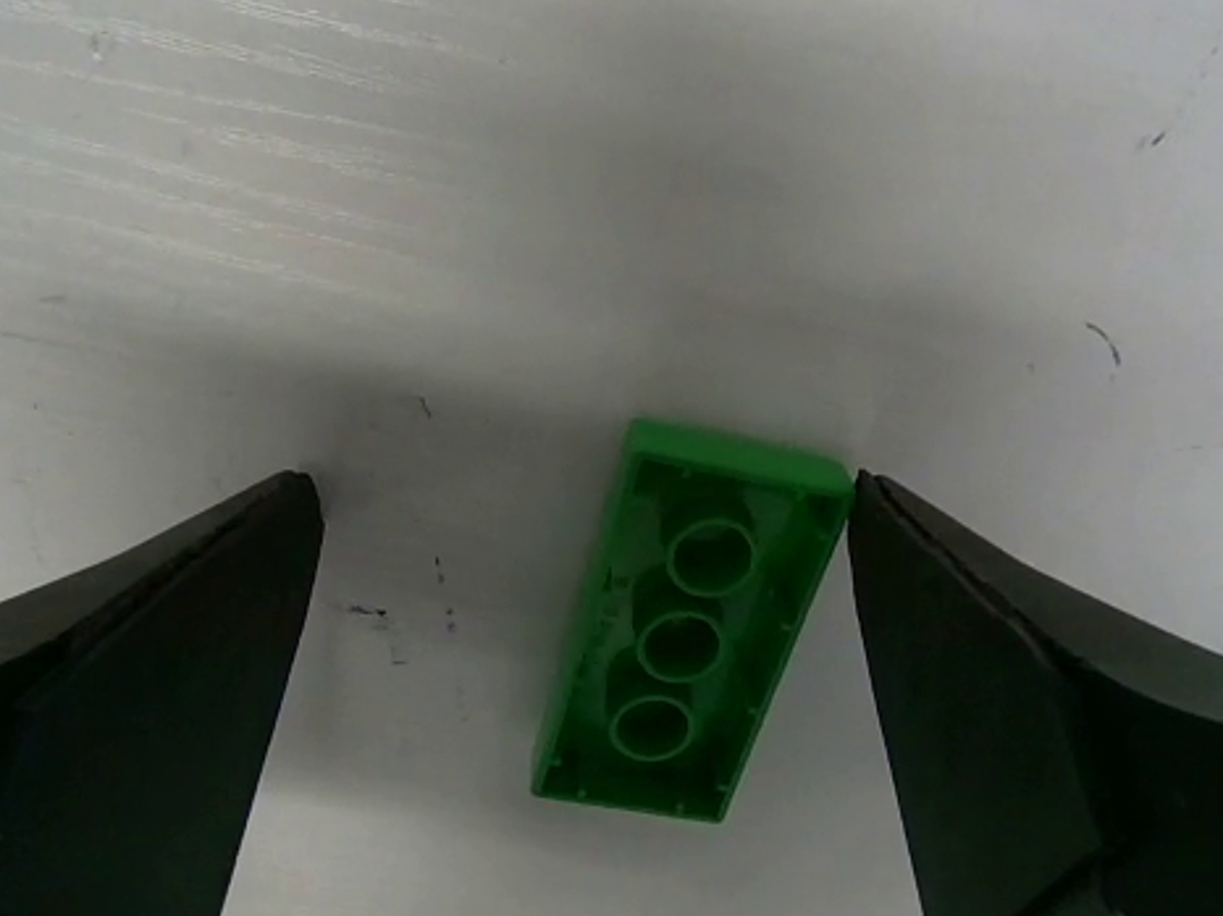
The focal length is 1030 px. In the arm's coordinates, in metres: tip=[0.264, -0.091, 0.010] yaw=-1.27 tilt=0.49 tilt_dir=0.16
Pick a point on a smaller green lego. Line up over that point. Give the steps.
Smaller green lego: pixel (720, 531)
Spot straight below the gripper: (582, 494)
Offset right in the image ≈ 0.019 m
Offset up in the image ≈ -0.003 m
Image right, in the arm's axes = (cos(yaw), sin(yaw)) = (cos(-1.27), sin(-1.27)) = (0.296, -0.955)
Image up, in the arm's axes = (-sin(yaw), cos(yaw)) = (0.955, 0.296)
Move = offset right × image right + offset up × image up = 0.019 × (0.296, -0.955) + (-0.003) × (0.955, 0.296) = (0.003, -0.019) m
Goal = tip + move = (0.264, -0.091) + (0.003, -0.019) = (0.267, -0.110) m
Distance to move = √(0.003² + (-0.019)²) = 0.019 m
Lined up before moving (within 0.02 m)? 0.019 < 0.02, so yes
